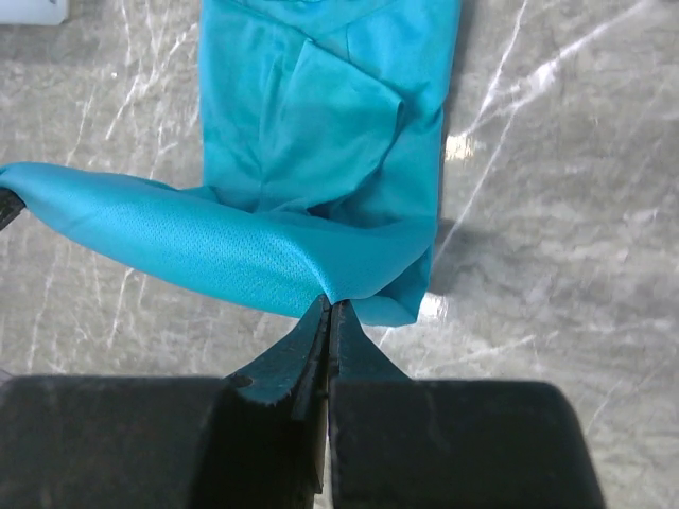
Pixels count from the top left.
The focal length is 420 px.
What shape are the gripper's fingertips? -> They taper to a narrow point where they meet.
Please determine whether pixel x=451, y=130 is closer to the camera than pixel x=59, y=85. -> Yes
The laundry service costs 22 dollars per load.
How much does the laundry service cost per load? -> 22 dollars
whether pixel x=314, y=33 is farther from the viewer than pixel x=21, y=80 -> No
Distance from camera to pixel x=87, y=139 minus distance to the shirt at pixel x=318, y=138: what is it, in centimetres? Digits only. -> 14.4
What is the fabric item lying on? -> A grey marble-look surface
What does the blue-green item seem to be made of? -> Soft fabric
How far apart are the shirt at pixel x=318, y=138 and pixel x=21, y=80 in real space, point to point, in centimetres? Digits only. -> 43.4
